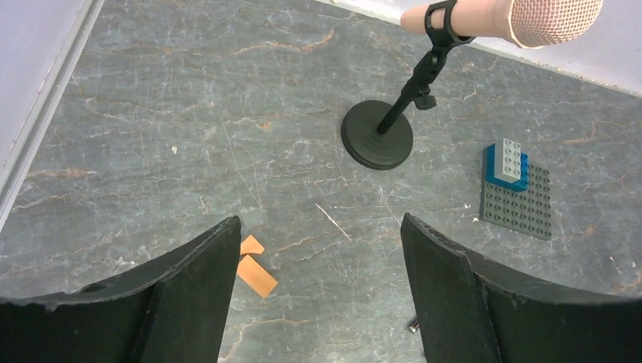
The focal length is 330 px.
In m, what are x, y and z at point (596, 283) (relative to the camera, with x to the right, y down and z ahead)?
(0.441, 0.166, 0.527)

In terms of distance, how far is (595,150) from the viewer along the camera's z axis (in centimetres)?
62.9

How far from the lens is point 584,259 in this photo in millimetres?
537

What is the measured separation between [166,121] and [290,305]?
0.29m

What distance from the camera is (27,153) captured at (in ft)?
1.25

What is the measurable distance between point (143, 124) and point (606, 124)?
851 millimetres

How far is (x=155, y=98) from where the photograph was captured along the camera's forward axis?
44.3cm

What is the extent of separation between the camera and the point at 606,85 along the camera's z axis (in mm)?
703

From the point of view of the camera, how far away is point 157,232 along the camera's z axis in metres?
0.39

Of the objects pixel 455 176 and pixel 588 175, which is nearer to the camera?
pixel 455 176

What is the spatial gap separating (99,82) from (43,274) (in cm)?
24.8

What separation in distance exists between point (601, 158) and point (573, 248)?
217 mm

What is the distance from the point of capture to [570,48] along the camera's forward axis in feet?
2.14

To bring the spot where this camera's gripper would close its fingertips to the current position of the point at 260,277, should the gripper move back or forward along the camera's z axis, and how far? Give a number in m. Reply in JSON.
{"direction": "forward", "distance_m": 0.231}

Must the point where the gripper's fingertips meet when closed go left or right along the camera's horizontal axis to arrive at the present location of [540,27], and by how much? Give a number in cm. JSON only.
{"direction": "right", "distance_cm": 13.6}

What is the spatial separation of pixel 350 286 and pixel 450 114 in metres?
0.34

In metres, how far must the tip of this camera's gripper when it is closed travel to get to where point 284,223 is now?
0.29

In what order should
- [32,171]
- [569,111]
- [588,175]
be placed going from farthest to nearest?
[569,111], [588,175], [32,171]

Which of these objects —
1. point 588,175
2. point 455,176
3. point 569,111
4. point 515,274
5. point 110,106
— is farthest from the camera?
point 569,111

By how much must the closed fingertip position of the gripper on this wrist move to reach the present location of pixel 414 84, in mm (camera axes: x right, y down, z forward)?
(104, -132, 225)

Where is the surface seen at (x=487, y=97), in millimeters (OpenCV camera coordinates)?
(298, -157, 601)

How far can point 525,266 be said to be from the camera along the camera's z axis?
503 mm

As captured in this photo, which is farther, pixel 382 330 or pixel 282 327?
pixel 382 330

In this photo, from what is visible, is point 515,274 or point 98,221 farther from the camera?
point 98,221

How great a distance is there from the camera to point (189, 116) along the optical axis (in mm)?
447

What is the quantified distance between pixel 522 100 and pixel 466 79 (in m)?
0.12

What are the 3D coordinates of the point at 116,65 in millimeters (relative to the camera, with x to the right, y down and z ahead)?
(-288, -161, 445)
